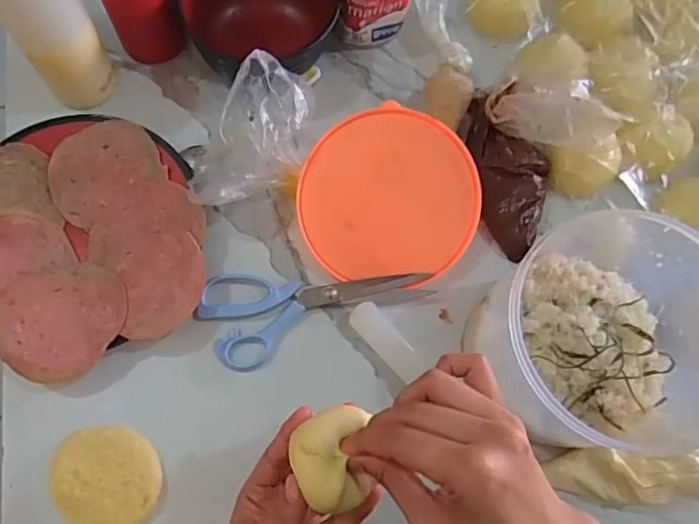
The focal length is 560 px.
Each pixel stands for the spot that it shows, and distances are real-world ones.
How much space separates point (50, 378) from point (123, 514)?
0.120 metres

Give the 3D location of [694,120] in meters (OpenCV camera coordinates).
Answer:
(0.302, -0.124, 0.522)

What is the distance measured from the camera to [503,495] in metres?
0.234

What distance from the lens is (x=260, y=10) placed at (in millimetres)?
531

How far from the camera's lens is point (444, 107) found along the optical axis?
0.516 m

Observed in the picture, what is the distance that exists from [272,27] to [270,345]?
0.305m

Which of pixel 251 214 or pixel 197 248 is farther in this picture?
pixel 251 214

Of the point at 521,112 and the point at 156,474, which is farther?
the point at 521,112

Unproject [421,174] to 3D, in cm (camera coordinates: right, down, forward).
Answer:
(5.9, -7.3, 47.4)

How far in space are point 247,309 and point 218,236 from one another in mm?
78

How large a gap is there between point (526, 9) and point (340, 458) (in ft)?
1.518

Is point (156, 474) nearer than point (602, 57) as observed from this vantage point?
Yes

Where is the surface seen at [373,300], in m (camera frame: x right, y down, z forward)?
(0.020, 0.033, 0.483)

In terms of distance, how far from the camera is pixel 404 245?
484 mm

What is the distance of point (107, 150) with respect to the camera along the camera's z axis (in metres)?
0.490

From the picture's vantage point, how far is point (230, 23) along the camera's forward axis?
53.0 centimetres

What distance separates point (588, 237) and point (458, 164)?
0.396 ft

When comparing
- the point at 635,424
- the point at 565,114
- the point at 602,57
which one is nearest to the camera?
the point at 635,424

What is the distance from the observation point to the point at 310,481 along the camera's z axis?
0.893 feet

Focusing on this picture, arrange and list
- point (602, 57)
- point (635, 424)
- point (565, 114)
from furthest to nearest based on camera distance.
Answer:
point (602, 57) → point (565, 114) → point (635, 424)

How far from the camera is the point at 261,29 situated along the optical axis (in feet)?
1.766

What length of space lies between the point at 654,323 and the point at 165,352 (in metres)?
0.395

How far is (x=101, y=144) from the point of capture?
0.493 meters
